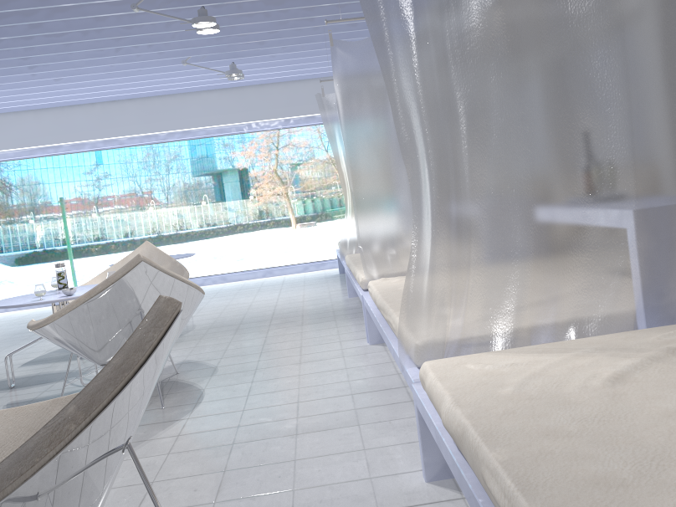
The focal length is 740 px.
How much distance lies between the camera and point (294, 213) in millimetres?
11277

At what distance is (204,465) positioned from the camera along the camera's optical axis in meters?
2.77

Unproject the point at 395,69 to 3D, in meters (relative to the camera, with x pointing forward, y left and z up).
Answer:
(2.33, -0.18, 0.58)

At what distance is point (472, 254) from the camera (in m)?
2.35

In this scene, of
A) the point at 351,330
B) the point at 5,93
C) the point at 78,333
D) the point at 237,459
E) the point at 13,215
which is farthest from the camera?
the point at 13,215

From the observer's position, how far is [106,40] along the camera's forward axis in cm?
651

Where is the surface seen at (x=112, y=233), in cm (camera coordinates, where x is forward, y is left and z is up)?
(1119, 334, 31)

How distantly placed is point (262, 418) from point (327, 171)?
27.0 ft

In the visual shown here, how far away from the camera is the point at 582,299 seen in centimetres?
238

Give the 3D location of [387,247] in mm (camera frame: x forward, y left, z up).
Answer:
(4545, -306, 39)

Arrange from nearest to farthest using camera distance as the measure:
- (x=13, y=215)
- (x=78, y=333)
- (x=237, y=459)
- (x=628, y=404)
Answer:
(x=628, y=404)
(x=237, y=459)
(x=78, y=333)
(x=13, y=215)

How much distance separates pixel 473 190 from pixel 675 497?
1.36 m

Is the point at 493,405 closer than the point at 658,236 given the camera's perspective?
Yes

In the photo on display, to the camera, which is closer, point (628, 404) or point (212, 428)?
point (628, 404)

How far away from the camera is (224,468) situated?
2700mm

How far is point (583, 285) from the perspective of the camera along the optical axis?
2380 mm

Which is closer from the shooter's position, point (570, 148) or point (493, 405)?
point (493, 405)

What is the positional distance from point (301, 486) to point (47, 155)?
26.7 ft

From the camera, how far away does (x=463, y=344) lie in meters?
2.38

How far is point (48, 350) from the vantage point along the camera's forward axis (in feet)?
19.7

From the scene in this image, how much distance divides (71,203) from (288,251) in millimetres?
3258

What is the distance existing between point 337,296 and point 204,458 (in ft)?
13.5

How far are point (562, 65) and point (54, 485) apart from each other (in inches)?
72.8
